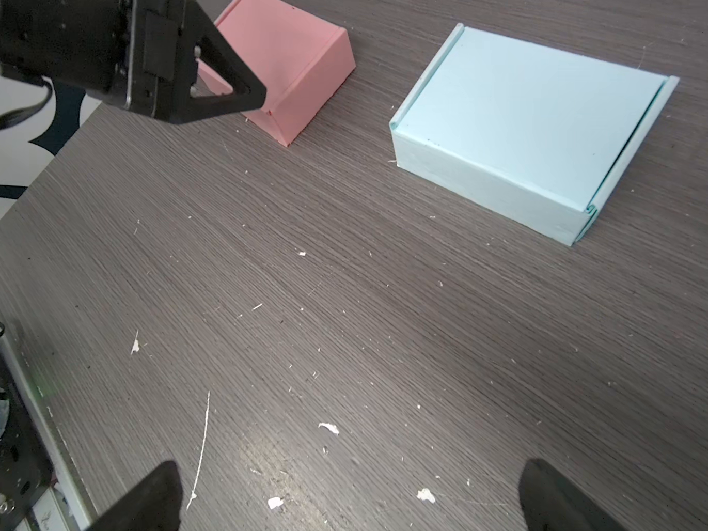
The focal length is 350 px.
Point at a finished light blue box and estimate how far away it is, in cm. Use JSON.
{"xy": [522, 124], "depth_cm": 23.4}
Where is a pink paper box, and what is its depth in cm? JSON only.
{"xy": [295, 48], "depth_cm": 32.7}
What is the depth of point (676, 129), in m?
0.24
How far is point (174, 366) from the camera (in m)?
0.30
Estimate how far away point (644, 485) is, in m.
0.19
